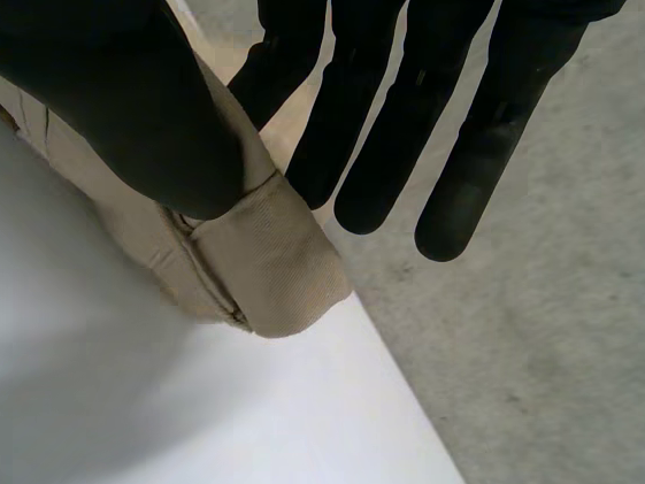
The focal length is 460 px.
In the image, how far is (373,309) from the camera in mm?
628

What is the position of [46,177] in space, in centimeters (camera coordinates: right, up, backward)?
(-17.3, 4.0, -27.5)

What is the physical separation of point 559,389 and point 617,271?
0.151m

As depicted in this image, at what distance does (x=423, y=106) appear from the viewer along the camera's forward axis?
12.9 centimetres

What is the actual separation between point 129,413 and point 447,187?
20.4cm

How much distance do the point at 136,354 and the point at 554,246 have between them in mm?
479

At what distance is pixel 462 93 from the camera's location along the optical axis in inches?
22.97

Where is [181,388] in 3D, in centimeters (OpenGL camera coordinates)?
(-8.6, -8.9, -27.1)

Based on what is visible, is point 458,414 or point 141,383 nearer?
point 141,383

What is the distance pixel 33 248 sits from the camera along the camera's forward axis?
0.239 metres

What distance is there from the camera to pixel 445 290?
1.938ft

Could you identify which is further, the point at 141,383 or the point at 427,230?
the point at 141,383

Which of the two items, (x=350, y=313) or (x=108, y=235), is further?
(x=350, y=313)

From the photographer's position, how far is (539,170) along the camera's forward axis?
549mm

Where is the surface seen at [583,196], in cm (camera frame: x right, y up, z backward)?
(30.0, 5.3, -53.1)

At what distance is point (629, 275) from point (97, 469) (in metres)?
0.547

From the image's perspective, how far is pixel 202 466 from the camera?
0.252m

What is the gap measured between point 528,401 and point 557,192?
0.828 feet

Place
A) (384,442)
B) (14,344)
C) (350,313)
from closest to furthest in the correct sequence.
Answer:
(14,344) → (384,442) → (350,313)

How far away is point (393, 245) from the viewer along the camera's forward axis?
61.8 cm

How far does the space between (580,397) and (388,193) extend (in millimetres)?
521

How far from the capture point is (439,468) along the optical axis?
1.754 ft

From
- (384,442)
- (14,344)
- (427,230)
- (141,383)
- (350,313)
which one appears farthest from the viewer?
(350,313)
